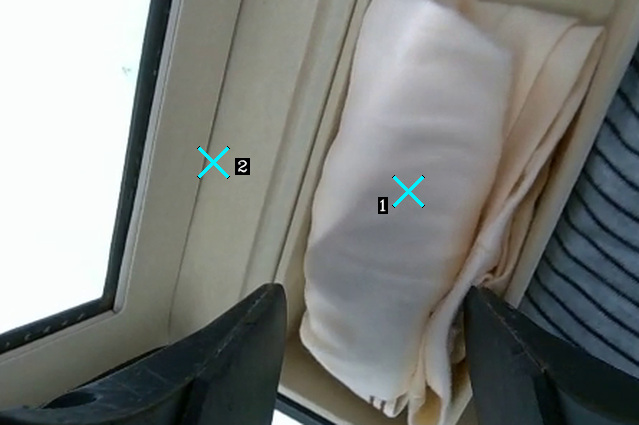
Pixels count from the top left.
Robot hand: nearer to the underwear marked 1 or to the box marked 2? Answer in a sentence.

The answer is the underwear.

